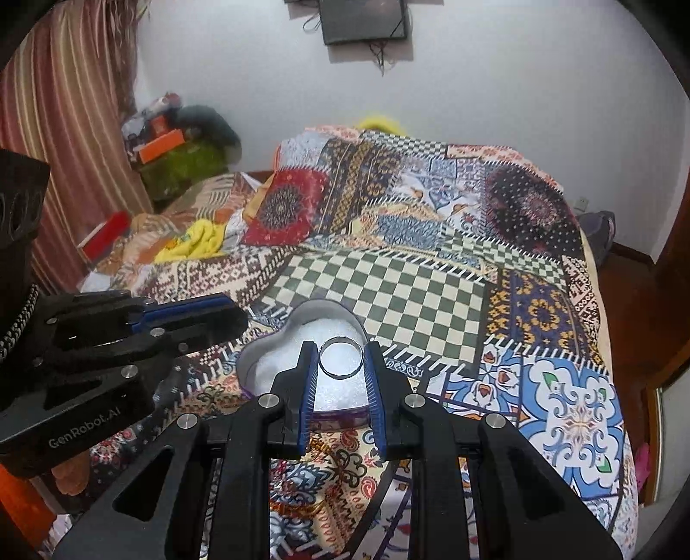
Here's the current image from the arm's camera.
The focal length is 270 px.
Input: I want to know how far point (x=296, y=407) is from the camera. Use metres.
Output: 0.077
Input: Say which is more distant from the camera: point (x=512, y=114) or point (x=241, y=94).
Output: point (x=241, y=94)
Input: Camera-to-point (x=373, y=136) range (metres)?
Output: 0.657
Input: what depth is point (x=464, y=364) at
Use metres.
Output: 0.192
